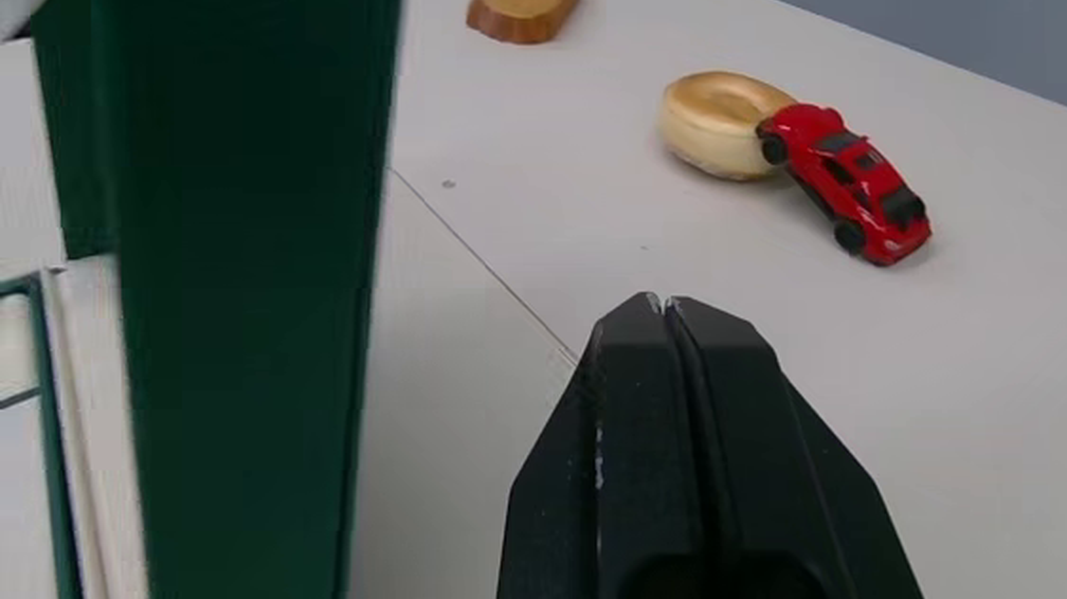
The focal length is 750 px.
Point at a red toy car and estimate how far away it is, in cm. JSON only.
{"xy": [844, 173], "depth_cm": 34.1}
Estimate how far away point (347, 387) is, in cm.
9.0
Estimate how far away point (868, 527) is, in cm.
6.2
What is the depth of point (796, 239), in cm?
36.3
